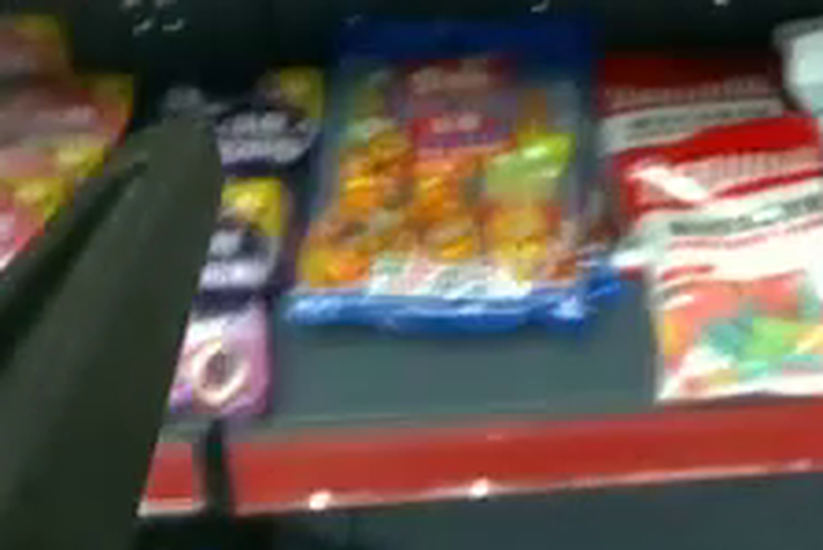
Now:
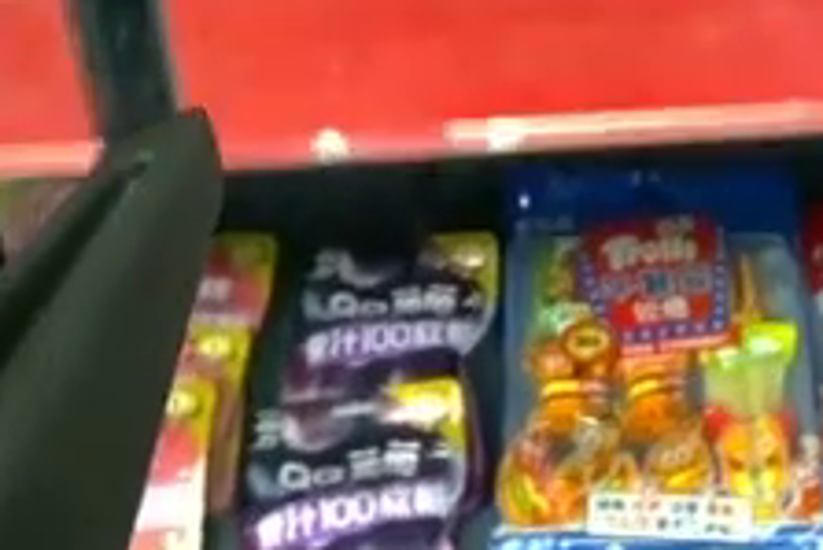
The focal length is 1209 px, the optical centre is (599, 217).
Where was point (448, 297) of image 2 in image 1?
[280, 121]
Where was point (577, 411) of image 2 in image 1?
[372, 200]
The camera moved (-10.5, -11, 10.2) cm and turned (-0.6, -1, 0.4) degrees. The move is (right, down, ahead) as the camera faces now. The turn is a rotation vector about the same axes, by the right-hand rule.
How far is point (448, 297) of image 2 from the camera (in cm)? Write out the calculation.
Same point in image 1: (280, 121)
Lens distortion: small
Corrected for the turn = (280, 121) rotated by (0.6, 1, -0.4) degrees = (301, 111)
Parallax in y = 111 - 297 = -186 px
Pixels from centre = 111 - 217 = -106 px
Depth = (focal length * move down - pixels from centre * move ahead) / parallax = (1209 * (-11) - (-106) * 10.2) / (-186) = (-13299 - (-1081.2)) / (-186) = -12217.8 / (-186) = 65.7 cm
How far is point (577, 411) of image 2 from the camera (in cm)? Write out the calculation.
Same point in image 1: (372, 200)
Lens distortion: small
Corrected for the turn = (372, 200) rotated by (0.6, 1, -0.4) degrees = (394, 189)
Parallax in y = 189 - 411 = -222 px
Pixels from centre = 189 - 217 = -28 px
Depth = (focal length * move down - pixels from centre * move ahead) / parallax = (1209 * (-11) - (-28) * 10.2) / (-222) = (-13299 - (-285.6)) / (-222) = -13013.4 / (-222) = 58.6 cm
